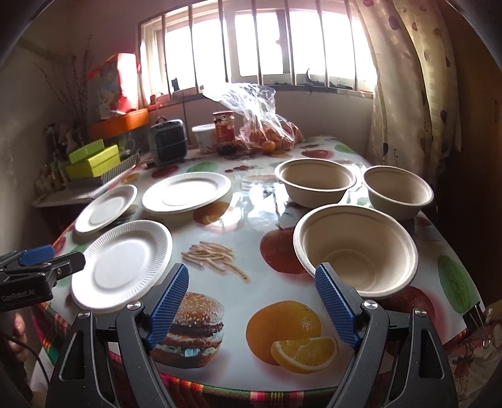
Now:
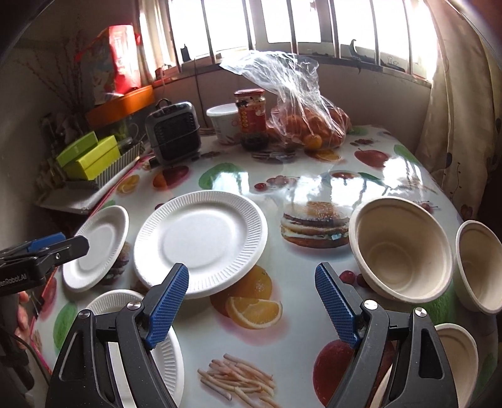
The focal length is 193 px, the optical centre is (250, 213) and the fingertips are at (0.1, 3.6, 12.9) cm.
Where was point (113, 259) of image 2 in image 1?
[121, 212]
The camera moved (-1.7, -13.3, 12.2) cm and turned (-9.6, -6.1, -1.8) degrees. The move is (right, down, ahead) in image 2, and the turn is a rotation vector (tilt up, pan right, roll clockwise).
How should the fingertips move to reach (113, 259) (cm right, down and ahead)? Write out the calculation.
In image 1: (121, 212)
Lens distortion: too large to triangulate
Depth: about 20.9 cm
Right of the camera: about -18.7 cm
Down from the camera: about 6.3 cm
Offset = (right, down, depth) - fingertips = (-18.7, 6.3, 20.9) - (0.1, 3.6, 12.9) = (-18.8, 2.7, 8.0) cm
Between the fingers? no
